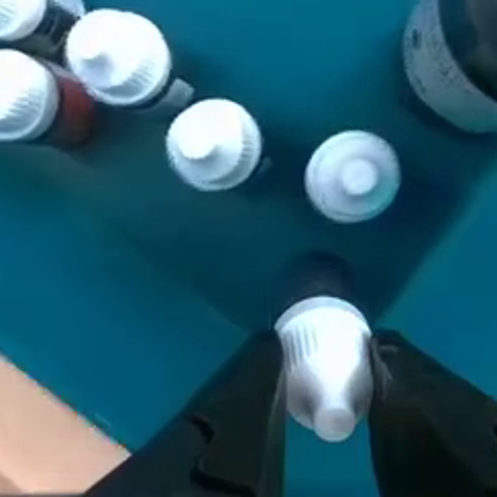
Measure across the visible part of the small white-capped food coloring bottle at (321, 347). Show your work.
Actual span ~ 1.3 cm
Endpoints: (284, 347), (369, 347)
Span in pixels = 369 - 284 = 85 px
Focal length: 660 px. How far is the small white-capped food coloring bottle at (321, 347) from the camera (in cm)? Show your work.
Depth = focal length * actual span / span in pixels = 660 * 1.3 / 85 = 10.1 cm
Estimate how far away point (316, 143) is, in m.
0.161
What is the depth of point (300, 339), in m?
0.101
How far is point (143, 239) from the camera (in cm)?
16.7
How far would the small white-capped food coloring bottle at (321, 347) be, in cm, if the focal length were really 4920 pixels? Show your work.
Depth = focal length * actual span / span in pixels = 4920 * 1.3 / 85 = 75.2 cm
